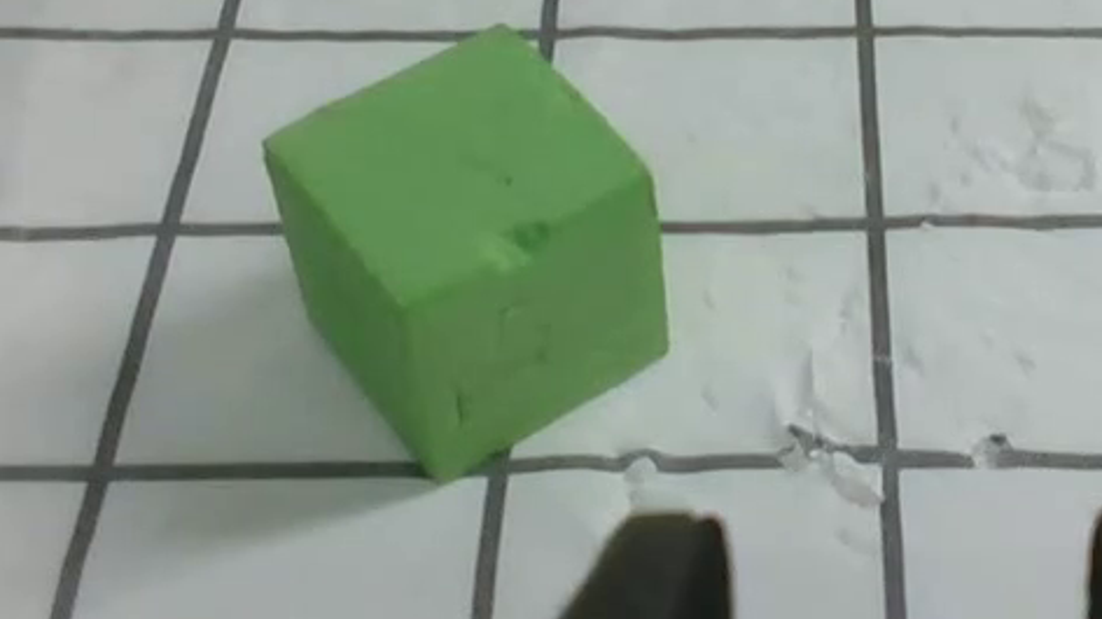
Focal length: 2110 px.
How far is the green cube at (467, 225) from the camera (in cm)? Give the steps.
True size ≈ 4.8 cm
Edges: (381, 80), (576, 408)
Size in pixels = √((576 - 381)² + (408 - 80)²) = 382 px
Distance = focal length · true size / size in pixels = 2110 · 4.8 / 382 = 26.5 cm
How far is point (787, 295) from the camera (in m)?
0.287
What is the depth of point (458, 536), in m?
0.258
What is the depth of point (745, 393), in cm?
27.4
